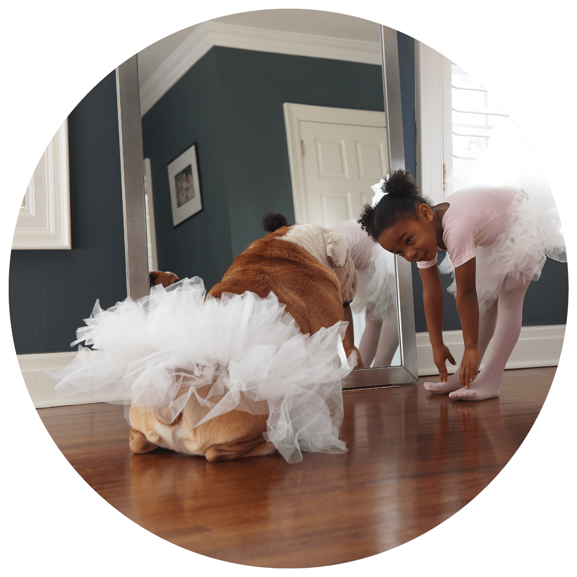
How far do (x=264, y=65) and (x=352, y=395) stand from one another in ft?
4.03

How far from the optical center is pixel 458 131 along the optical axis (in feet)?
5.74

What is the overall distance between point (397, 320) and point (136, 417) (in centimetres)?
112

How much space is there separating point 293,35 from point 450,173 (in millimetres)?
710

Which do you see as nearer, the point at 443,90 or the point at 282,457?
the point at 282,457

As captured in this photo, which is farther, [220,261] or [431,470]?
[220,261]

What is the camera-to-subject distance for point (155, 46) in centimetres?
163

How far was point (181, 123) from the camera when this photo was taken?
5.49 feet

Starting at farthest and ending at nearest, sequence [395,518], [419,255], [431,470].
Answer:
[419,255], [431,470], [395,518]

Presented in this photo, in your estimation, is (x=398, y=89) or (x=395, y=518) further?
(x=398, y=89)

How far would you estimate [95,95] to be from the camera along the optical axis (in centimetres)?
165

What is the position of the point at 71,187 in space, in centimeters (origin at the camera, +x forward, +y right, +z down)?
(161, -71, -33)

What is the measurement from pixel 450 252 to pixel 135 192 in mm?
1082

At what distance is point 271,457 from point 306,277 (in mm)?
517

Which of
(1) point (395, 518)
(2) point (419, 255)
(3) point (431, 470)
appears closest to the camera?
(1) point (395, 518)

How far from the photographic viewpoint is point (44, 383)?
1.55 m

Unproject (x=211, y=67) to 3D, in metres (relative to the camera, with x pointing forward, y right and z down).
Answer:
(1.64, -0.26, -0.73)

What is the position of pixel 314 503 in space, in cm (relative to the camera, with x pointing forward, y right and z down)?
(90, 5, 39)

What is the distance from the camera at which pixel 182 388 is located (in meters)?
1.08

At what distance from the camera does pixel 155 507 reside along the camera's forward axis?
35.9 inches

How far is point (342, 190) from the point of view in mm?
1738

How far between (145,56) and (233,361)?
1163 mm

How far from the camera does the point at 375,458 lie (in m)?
1.12
